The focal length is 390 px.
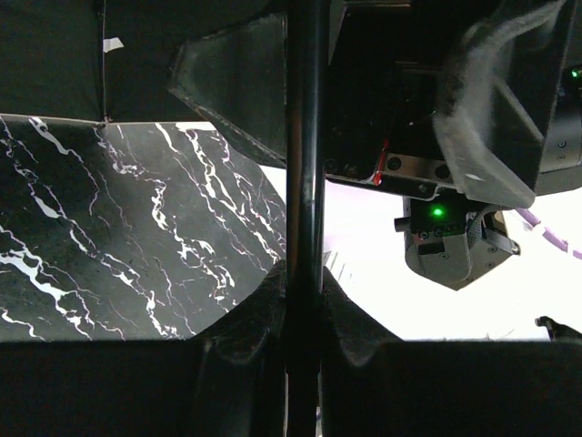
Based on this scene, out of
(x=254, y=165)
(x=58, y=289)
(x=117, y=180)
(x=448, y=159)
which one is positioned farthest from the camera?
(x=254, y=165)

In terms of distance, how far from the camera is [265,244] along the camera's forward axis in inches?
24.77

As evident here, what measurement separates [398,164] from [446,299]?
2.266 feet

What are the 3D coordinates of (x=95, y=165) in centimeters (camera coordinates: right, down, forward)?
(-21.4, -5.8, 44.0)

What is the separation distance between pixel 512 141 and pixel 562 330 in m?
0.37

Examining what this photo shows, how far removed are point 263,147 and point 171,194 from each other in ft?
1.29

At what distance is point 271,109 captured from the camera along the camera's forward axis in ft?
0.46

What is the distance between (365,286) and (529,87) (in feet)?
2.33

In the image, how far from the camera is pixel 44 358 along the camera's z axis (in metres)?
0.03

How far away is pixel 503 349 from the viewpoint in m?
0.03

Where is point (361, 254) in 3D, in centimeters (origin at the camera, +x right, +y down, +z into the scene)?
(13.9, 7.1, 77.0)

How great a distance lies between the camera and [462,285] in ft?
0.94

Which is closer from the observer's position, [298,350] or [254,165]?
[298,350]

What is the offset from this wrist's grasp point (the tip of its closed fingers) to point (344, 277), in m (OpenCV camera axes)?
(0.107, 0.103, 0.664)

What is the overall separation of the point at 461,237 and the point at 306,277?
0.593 feet

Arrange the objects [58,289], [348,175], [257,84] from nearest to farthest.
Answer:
[257,84], [348,175], [58,289]

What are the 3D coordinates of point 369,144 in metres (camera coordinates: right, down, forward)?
(0.033, -0.031, 0.164)

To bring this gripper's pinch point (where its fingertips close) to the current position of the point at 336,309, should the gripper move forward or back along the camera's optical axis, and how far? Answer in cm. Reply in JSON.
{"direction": "back", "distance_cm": 5.3}

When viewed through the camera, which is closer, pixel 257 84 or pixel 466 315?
pixel 257 84

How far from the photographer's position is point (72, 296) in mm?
373

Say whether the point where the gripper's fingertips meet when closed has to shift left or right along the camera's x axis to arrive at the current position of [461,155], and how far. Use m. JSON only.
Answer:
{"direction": "right", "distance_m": 0.039}

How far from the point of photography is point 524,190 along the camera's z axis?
0.12 metres

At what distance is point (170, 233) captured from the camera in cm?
48.9

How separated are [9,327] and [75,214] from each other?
0.396 feet

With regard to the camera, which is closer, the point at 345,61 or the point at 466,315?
the point at 345,61

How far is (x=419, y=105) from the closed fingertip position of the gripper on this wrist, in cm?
9.0

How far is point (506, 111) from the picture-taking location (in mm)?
115
